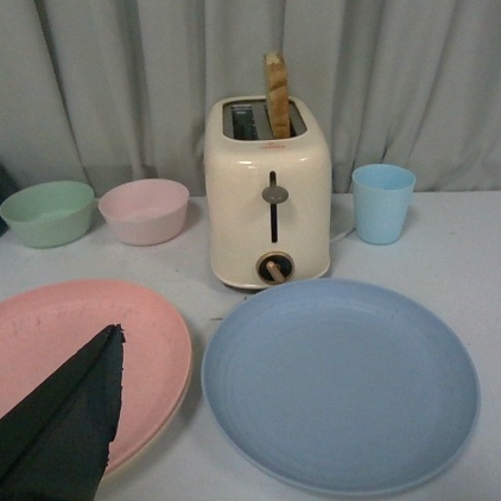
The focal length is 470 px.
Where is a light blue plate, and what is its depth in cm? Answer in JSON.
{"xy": [337, 382], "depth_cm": 41.1}
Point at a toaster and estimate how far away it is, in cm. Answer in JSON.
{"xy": [266, 183], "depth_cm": 45.2}
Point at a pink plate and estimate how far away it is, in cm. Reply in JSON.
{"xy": [0, 355], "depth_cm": 43.5}
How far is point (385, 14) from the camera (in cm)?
56.3
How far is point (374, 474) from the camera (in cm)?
33.8
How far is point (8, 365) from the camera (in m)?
0.43
